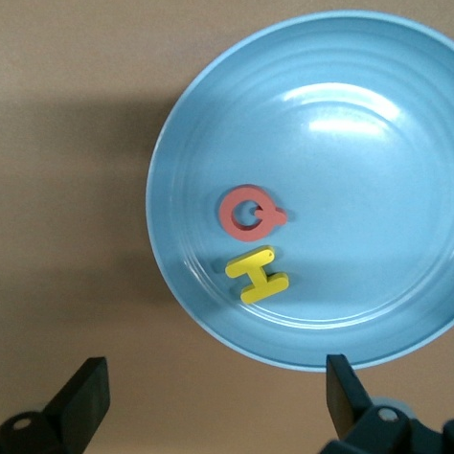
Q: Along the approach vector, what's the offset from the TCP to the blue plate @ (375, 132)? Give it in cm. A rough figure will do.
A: 5 cm.
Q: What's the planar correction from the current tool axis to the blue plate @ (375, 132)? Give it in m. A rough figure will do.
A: 0.08 m right, then 0.11 m up.
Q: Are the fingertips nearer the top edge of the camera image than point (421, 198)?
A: No.
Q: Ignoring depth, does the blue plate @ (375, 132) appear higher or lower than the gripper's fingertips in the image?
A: Higher.
